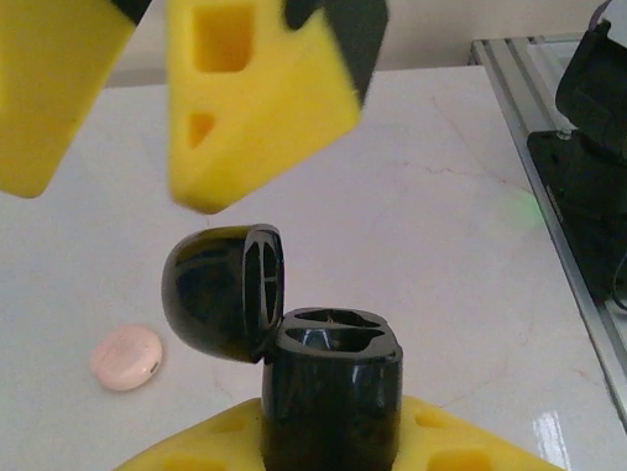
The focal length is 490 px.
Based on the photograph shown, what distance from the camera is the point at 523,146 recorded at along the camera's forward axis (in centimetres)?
48.5

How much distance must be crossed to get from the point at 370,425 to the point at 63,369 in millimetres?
363

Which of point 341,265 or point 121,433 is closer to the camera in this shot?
point 121,433

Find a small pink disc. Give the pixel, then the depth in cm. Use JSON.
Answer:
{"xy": [126, 357], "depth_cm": 34.0}

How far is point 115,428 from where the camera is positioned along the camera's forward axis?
32.7cm

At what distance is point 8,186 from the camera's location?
0.102 m

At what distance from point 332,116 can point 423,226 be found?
35.1cm

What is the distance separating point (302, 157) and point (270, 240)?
1.7 cm

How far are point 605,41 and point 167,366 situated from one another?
0.375m

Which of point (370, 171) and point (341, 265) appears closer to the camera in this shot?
point (341, 265)

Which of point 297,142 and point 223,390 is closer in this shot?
point 297,142

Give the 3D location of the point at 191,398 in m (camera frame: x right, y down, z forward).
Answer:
(-0.085, 0.113, 0.336)

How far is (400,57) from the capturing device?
2.153 feet

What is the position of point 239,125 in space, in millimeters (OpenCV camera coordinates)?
(-12, -17, 77)

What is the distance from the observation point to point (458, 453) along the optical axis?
0.068 meters

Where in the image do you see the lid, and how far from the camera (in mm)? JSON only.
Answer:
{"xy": [218, 293], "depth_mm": 70}

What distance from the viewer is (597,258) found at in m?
0.372

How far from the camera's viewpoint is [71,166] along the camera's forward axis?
1.732 feet

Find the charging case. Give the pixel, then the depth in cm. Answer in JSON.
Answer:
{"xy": [329, 429], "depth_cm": 6.2}

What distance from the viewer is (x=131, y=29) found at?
136mm
